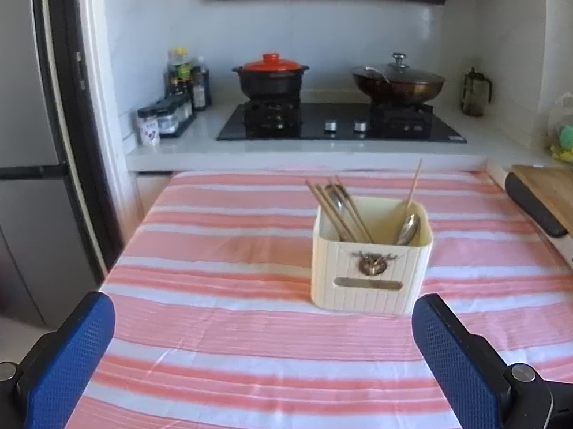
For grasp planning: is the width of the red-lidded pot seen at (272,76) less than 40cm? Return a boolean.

true

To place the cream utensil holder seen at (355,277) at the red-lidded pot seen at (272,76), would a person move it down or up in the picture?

up

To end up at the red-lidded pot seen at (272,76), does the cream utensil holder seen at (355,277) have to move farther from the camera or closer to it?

farther

